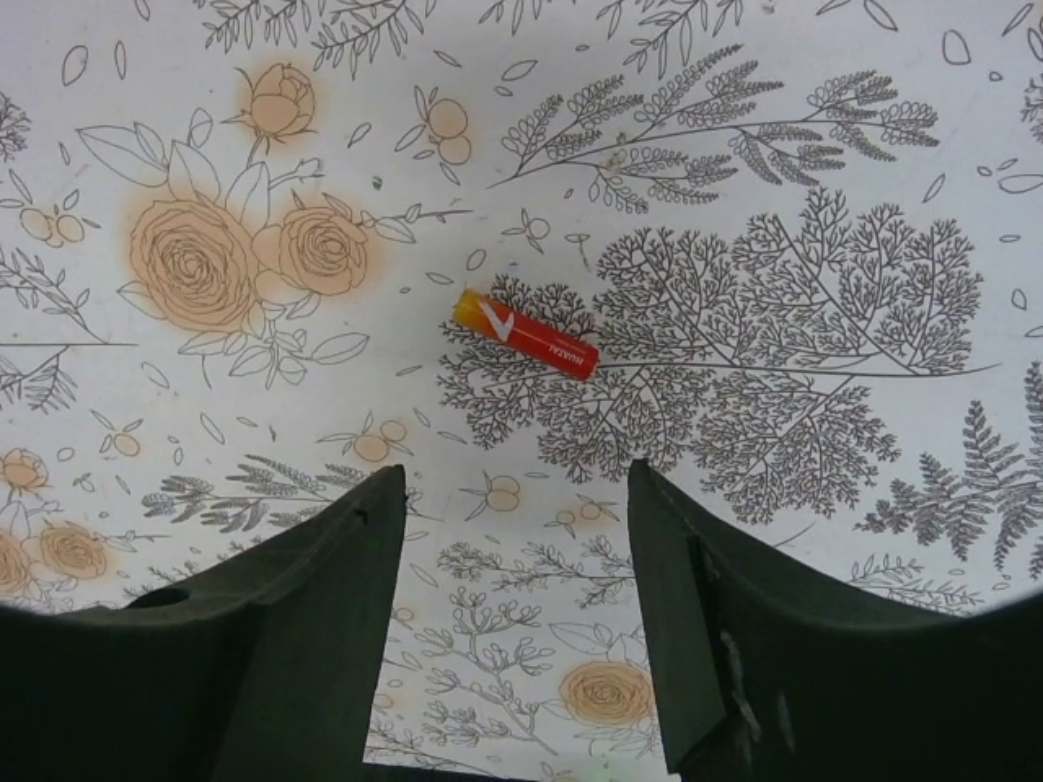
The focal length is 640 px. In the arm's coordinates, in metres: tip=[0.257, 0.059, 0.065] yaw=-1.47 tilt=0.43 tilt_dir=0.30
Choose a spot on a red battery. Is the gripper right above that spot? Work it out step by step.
Red battery: at (476, 313)
Where the gripper would land: (534, 382)
Gap right in the picture ≈ -0.016 m
Gap up in the picture ≈ 0.025 m
Picture right, in the arm's axes = (cos(yaw), sin(yaw)) = (cos(-1.47), sin(-1.47)) = (0.101, -0.995)
Picture up, in the arm's axes = (-sin(yaw), cos(yaw)) = (0.995, 0.101)
Move = gap right × picture right + gap up × picture up = -0.016 × (0.101, -0.995) + 0.025 × (0.995, 0.101) = (0.023, 0.018) m
Goal = tip + move = (0.257, 0.059) + (0.023, 0.018) = (0.280, 0.077) m
Distance to move = √(0.023² + 0.018²) = 0.029 m
Lined up (within 0.02 m)? 0.029 ≥ 0.02, so no
